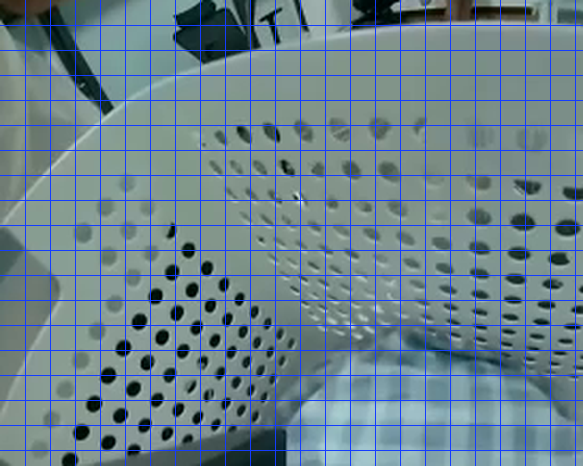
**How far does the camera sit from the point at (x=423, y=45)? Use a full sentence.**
From the lens, the point at (x=423, y=45) is about 7.8cm away.

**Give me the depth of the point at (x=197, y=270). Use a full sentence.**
The point at (x=197, y=270) is at a depth of 20.4cm.

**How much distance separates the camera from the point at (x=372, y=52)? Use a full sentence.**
The point at (x=372, y=52) is at a depth of 8.9cm.

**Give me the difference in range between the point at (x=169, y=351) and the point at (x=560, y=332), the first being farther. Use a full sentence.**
The difference in camera distance, the point at (x=169, y=351) minus the point at (x=560, y=332), is 7.9cm.

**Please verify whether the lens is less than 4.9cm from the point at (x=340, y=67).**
no

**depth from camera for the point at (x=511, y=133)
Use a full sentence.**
The point at (x=511, y=133) has a depth from the camera of 7.7cm.

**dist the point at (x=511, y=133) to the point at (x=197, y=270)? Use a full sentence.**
The direct distance between the point at (x=511, y=133) and the point at (x=197, y=270) works out to 18.0cm.

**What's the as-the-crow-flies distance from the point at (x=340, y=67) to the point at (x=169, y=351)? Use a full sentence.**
The distance of the point at (x=340, y=67) from the point at (x=169, y=351) is about 17.1cm.

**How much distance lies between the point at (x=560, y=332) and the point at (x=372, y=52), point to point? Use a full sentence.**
The point at (x=372, y=52) lies at a distance from the point at (x=560, y=332) of about 14.8cm.

